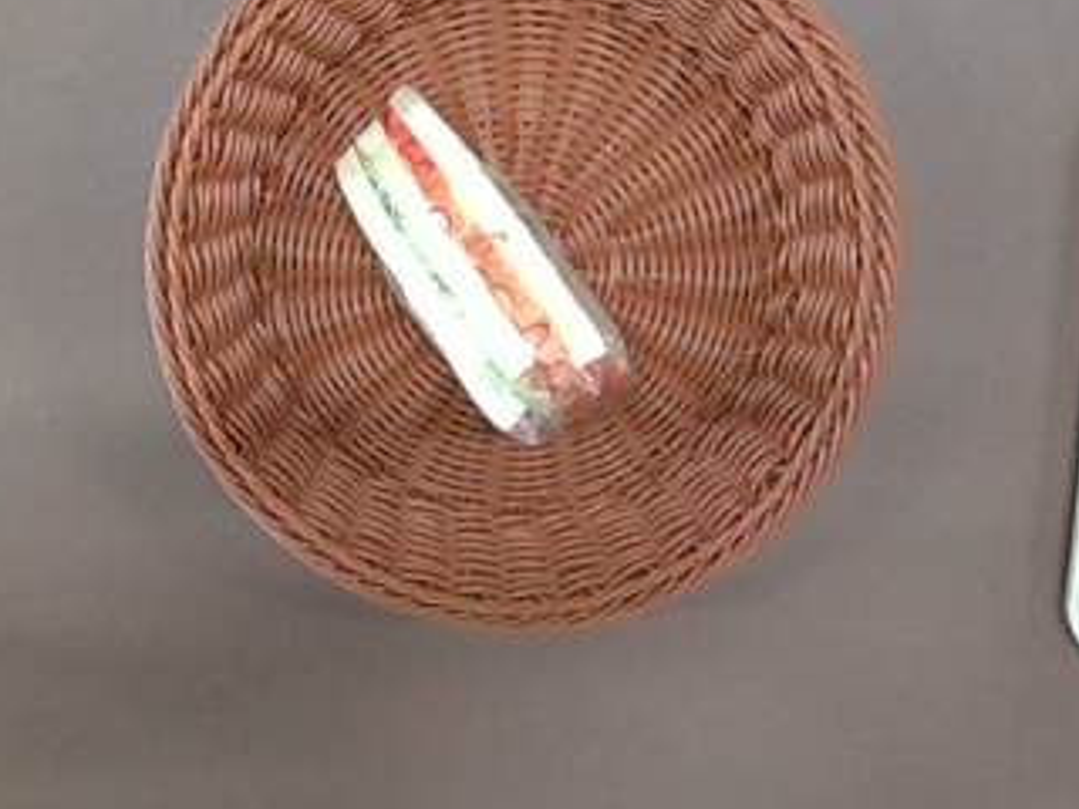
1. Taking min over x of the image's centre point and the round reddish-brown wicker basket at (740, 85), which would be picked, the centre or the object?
the centre
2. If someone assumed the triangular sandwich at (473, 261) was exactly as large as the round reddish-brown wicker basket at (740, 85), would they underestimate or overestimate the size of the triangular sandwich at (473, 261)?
overestimate
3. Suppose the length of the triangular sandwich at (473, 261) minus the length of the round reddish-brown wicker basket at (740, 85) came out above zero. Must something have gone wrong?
yes
